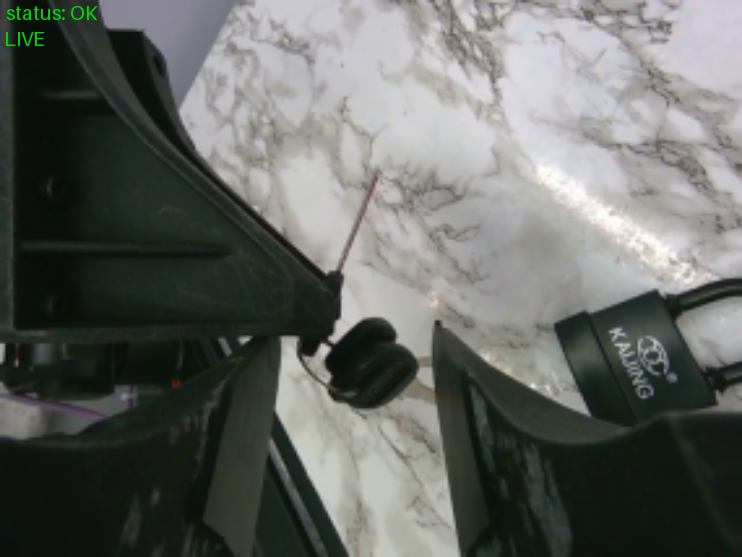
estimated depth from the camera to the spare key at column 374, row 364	13 centimetres
